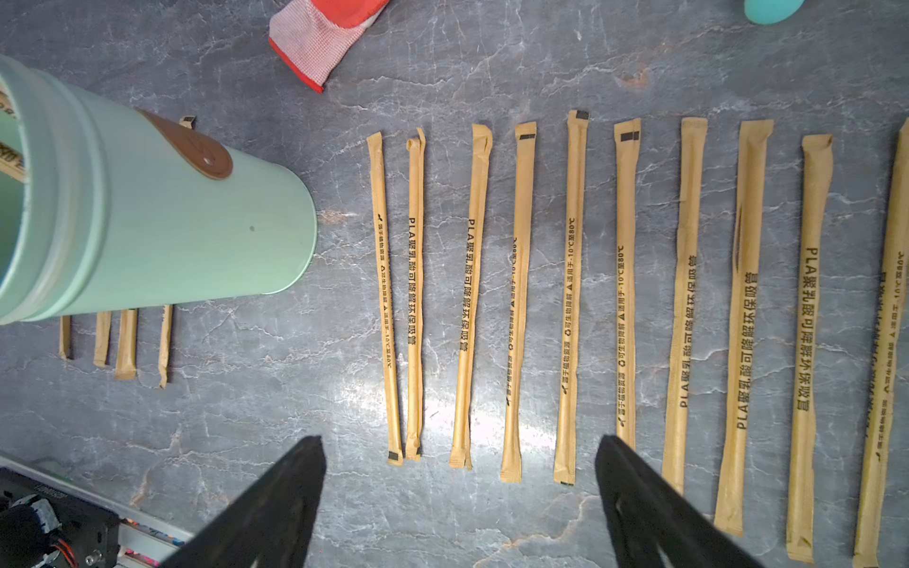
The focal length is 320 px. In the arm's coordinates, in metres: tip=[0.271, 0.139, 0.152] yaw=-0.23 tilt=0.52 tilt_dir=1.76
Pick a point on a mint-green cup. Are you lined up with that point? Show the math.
Mint-green cup: pixel (124, 231)
Where the gripper would land: (501, 352)
Gap right in the image ≈ -0.155 m
Gap up in the image ≈ 0.069 m
Image right, in the arm's axes = (cos(yaw), sin(yaw)) = (cos(-0.23), sin(-0.23)) = (0.974, -0.228)
Image up, in the arm's axes = (-sin(yaw), cos(yaw)) = (0.228, 0.974)
Move = gap right × image right + gap up × image up = -0.155 × (0.974, -0.228) + 0.069 × (0.228, 0.974) = (-0.135, 0.103) m
New position = tip + move = (0.271, 0.139) + (-0.135, 0.103) = (0.136, 0.242) m
Distance to move = √((-0.135)² + 0.103²) = 0.170 m
Lined up (within 0.02 m)? 0.170 ≥ 0.02, so no
